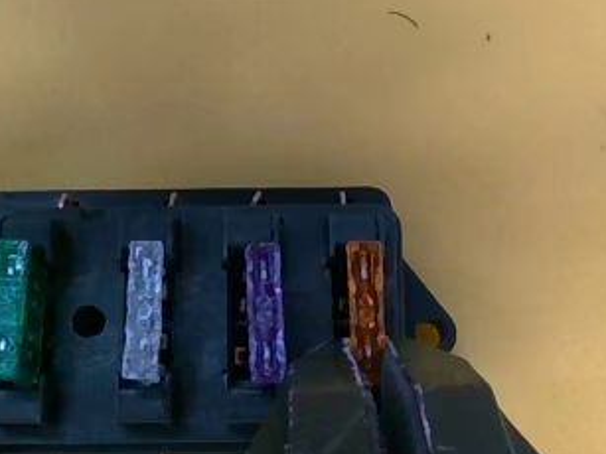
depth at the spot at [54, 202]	120 mm
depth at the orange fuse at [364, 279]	108 mm
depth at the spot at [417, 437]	71 mm
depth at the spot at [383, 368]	96 mm
